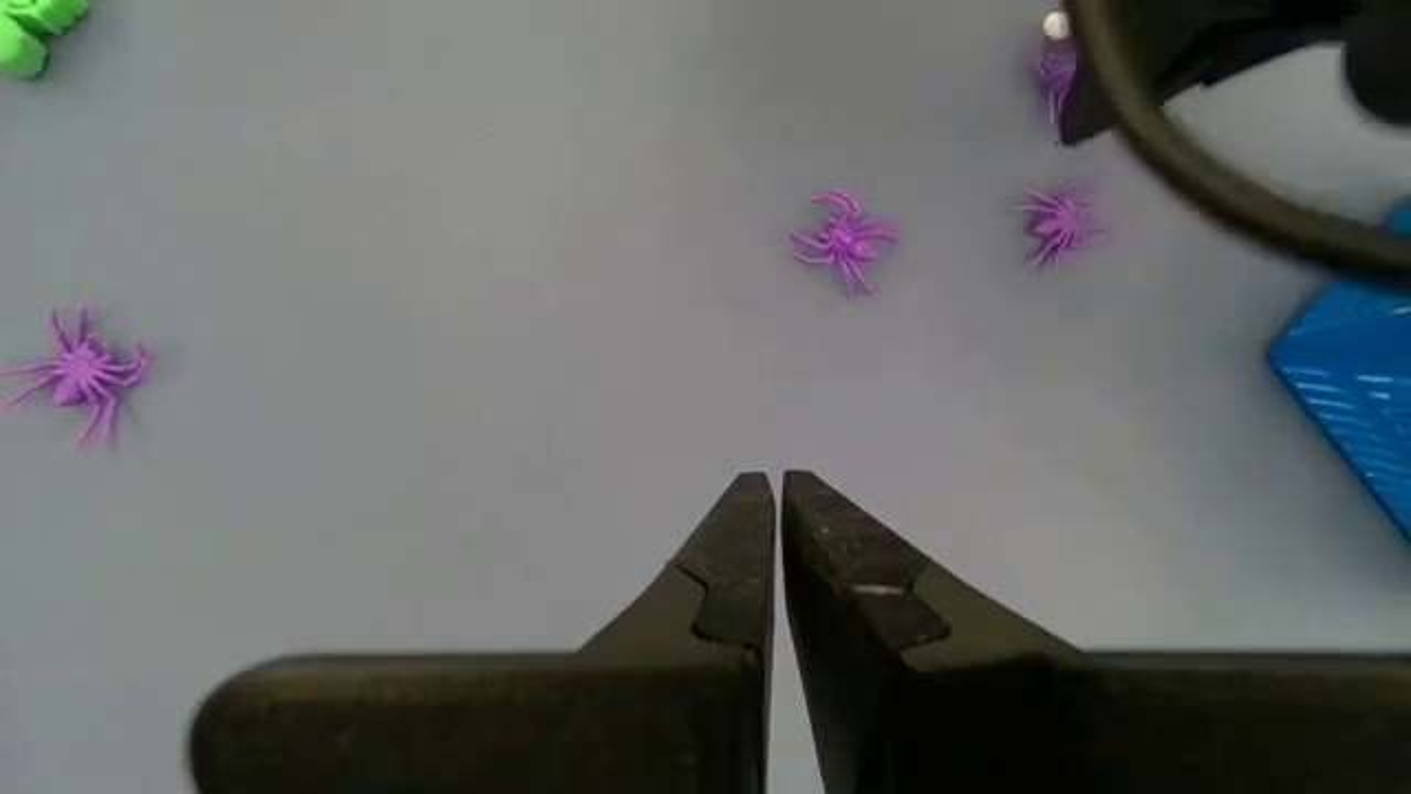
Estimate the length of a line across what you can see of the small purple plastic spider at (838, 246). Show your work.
Real size ≈ 2.1 cm
Endpoints: (825, 266), (863, 212)
Apparent size = √((863 − 825)² + (266 − 212)²) = 66 px
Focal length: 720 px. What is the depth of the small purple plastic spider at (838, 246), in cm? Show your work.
Depth = focal length × real size ÷ apparent size = 720 × 2.1 ÷ 66 = 22.9 cm
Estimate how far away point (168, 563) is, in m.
0.182
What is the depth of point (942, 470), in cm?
22.0
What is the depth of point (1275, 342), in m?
0.241
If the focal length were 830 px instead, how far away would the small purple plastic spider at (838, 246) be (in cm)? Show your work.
Depth = focal length × real size ÷ apparent size = 830 × 2.1 ÷ 66 = 26.4 cm
